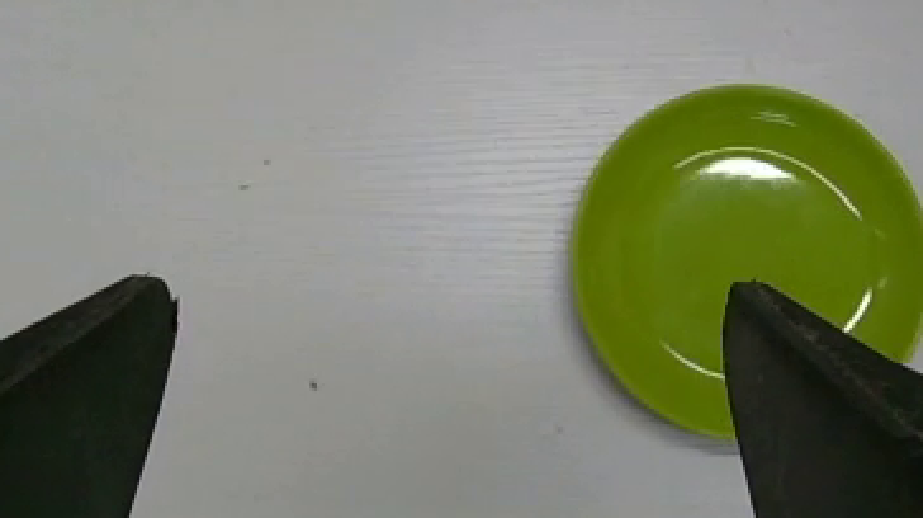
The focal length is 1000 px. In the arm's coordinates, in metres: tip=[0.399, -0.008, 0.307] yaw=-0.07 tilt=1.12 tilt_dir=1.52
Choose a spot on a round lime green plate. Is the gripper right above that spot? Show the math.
Round lime green plate: pixel (736, 181)
Going straight down, the gripper lands at: (492, 387)
Offset right in the picture: about 0.108 m
Offset up in the picture: about 0.089 m
Picture right, in the arm's axes = (cos(yaw), sin(yaw)) = (cos(-0.07), sin(-0.07)) = (0.998, -0.070)
Picture up, in the arm's axes = (-sin(yaw), cos(yaw)) = (0.070, 0.998)
Move = offset right * picture right + offset up * picture up = 0.108 * (0.998, -0.070) + 0.089 * (0.070, 0.998) = (0.114, 0.081) m
Target = tip + move = (0.399, -0.008) + (0.114, 0.081) = (0.513, 0.073) m
Distance to move = sqrt(0.114^2 + 0.081^2) = 0.140 m
Lined up (within 0.02 m)? 0.140 >= 0.02, so no
